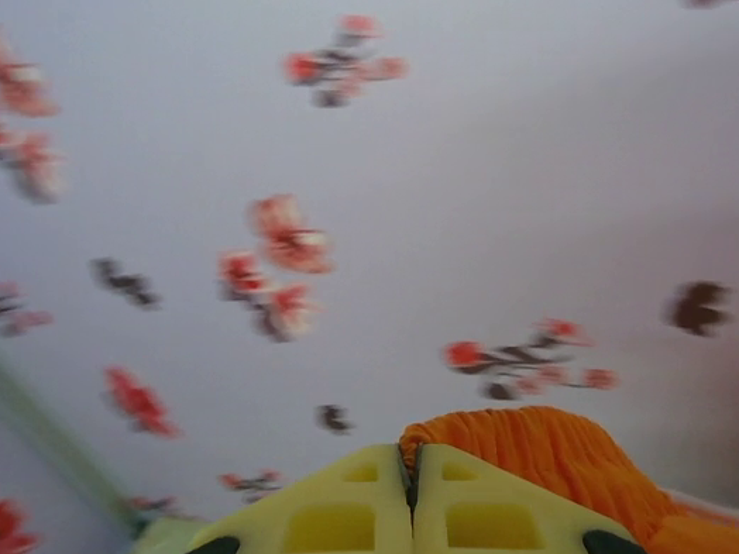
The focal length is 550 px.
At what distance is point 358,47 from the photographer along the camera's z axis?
0.30 meters

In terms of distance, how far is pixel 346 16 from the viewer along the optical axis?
0.967 ft

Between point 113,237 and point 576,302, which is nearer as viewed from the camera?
point 576,302

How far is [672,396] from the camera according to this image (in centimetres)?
36.5

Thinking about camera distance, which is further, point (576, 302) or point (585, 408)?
point (585, 408)

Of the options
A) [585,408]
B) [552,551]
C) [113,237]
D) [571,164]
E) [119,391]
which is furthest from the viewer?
[119,391]

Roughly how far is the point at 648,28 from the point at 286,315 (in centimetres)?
33.0

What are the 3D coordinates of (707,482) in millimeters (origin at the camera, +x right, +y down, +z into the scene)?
(253, 154, 399)

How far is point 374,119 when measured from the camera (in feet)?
1.07

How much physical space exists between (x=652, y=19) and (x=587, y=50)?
0.101 ft

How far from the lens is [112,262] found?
0.51 meters

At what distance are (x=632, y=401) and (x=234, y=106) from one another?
1.110ft

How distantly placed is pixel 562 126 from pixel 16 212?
0.48 metres

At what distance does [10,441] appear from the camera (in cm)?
73.8

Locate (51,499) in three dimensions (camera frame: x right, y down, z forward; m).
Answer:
(-0.431, 0.302, 0.775)

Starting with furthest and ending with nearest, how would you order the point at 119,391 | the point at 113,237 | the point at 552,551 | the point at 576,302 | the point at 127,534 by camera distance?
the point at 127,534 > the point at 119,391 > the point at 113,237 > the point at 576,302 > the point at 552,551

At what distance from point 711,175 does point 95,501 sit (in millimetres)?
876

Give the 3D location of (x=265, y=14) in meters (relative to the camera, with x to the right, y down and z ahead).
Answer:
(-0.059, -0.150, 0.312)

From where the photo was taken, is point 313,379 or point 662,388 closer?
point 662,388

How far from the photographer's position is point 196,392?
590 mm

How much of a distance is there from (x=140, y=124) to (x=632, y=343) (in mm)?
372

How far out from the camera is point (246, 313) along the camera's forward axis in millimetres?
482

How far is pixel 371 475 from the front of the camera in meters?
0.08
